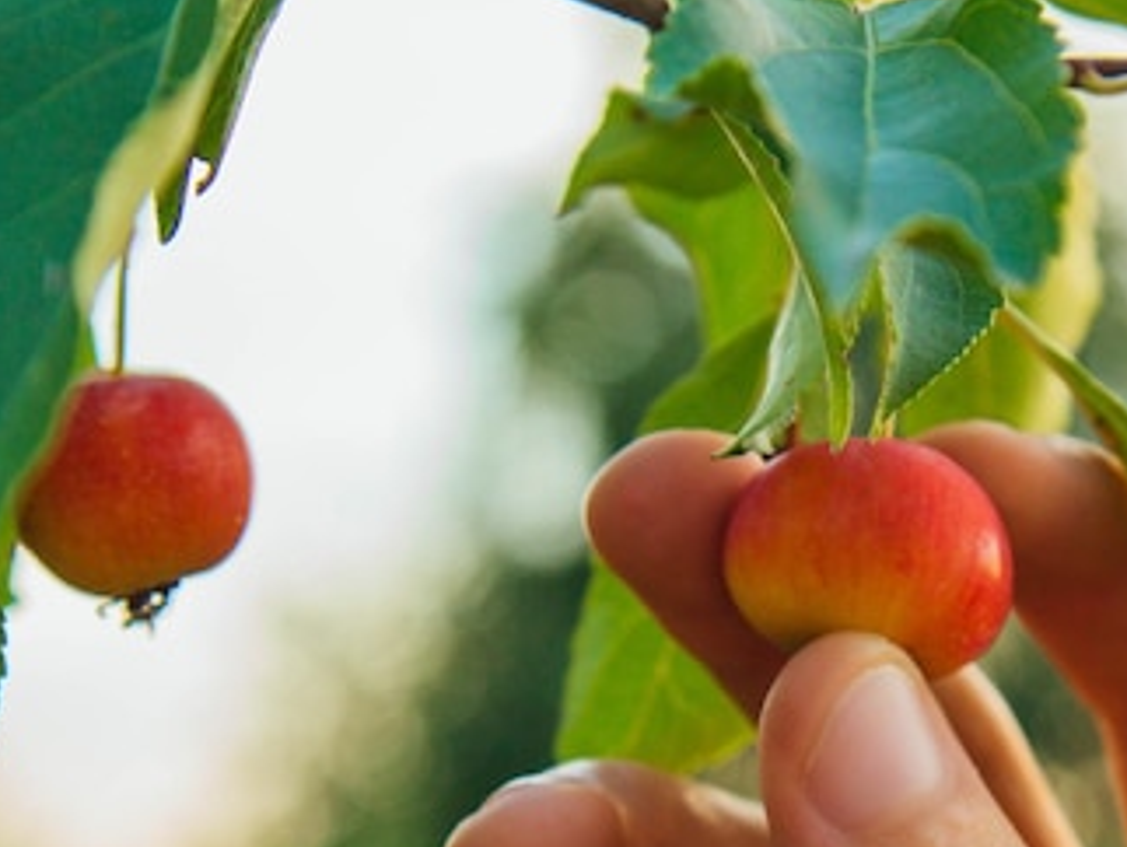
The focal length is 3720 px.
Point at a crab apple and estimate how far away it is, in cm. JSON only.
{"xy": [869, 551], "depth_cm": 32.1}
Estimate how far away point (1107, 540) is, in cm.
40.2
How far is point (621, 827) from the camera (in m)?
0.44
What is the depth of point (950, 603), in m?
0.33
